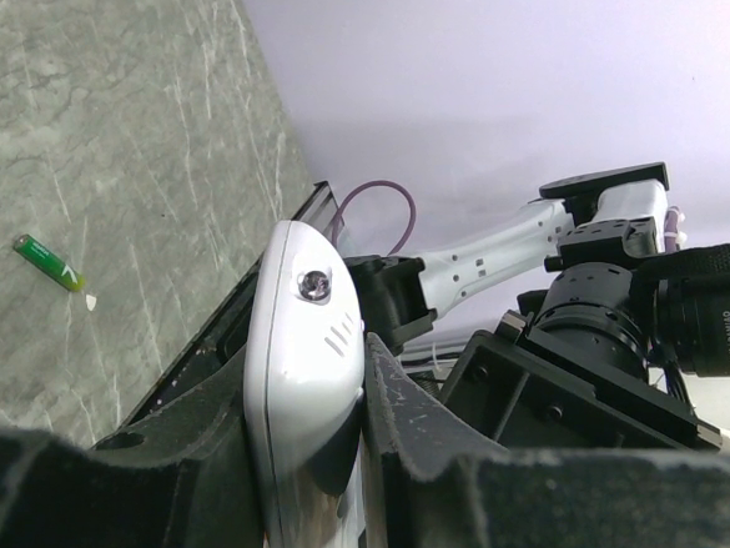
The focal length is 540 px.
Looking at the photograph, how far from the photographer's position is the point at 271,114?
64.0cm

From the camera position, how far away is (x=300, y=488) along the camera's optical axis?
0.095 meters

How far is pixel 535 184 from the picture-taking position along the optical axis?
719mm

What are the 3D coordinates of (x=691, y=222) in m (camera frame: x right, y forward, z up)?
(0.436, 0.732, 0.068)

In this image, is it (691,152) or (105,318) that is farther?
(691,152)

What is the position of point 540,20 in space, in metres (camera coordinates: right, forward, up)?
(0.198, 0.616, 0.286)

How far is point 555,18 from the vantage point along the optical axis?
2.012 feet

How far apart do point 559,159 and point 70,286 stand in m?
0.597

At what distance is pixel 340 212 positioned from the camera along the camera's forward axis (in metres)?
0.770

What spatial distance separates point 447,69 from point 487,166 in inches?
5.34

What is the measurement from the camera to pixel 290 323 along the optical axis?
9.0 centimetres

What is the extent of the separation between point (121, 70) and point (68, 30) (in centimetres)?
4.9

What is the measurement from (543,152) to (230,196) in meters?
0.409

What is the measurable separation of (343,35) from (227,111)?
0.203m

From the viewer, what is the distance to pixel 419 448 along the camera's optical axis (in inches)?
2.92

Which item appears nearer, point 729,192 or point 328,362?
point 328,362

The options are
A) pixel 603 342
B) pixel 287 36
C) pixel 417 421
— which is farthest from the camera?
pixel 287 36

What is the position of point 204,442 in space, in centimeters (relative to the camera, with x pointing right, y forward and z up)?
(-2.3, 7.4, -2.4)

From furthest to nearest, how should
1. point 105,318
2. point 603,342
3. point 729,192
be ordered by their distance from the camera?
point 729,192, point 105,318, point 603,342

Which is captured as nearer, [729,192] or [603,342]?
[603,342]

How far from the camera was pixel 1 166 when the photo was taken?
0.940 feet

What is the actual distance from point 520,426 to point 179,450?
0.156m

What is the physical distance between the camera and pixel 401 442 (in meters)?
0.078
